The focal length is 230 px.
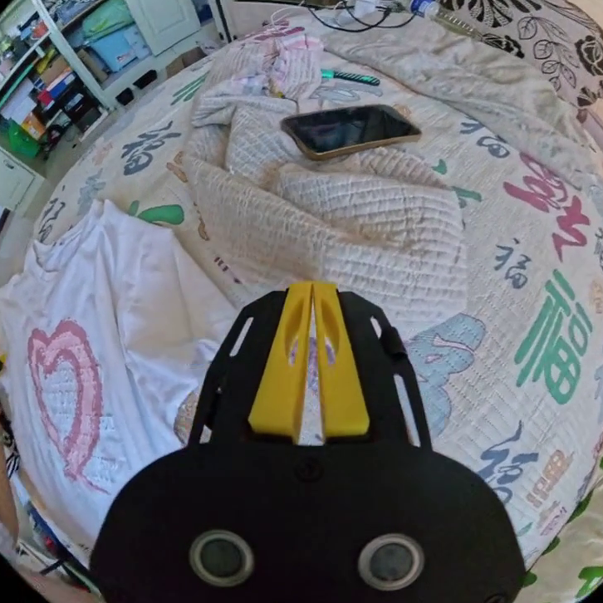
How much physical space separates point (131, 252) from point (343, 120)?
28.2cm

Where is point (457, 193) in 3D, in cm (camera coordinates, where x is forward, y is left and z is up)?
(20.9, -17.5, 12.0)

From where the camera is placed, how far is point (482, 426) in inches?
6.46

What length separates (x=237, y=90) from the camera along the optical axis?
0.191m

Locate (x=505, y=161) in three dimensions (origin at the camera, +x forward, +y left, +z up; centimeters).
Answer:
(20.5, -27.7, 18.8)

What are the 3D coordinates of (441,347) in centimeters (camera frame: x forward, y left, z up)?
(18.6, -12.6, -4.3)

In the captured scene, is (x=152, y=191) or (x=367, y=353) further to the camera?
(x=152, y=191)

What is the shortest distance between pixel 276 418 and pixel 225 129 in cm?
27.9

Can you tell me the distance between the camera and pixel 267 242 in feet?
0.543

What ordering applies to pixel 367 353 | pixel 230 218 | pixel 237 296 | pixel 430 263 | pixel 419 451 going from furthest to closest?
pixel 237 296 → pixel 230 218 → pixel 430 263 → pixel 367 353 → pixel 419 451

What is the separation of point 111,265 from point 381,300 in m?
0.291

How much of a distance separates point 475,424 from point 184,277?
12.54 inches

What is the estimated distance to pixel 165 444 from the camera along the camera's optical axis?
0.190m

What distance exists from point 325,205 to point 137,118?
0.414 meters

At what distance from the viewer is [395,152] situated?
20.4cm

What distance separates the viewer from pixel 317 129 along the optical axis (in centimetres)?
20.4

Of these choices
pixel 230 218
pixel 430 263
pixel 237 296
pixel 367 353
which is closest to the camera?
pixel 367 353

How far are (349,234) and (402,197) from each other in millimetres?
55

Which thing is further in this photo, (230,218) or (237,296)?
(237,296)

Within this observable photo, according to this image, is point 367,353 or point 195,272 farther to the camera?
point 195,272

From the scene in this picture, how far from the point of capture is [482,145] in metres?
0.214

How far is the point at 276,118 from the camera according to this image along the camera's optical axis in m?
0.205

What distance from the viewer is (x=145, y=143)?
258 millimetres
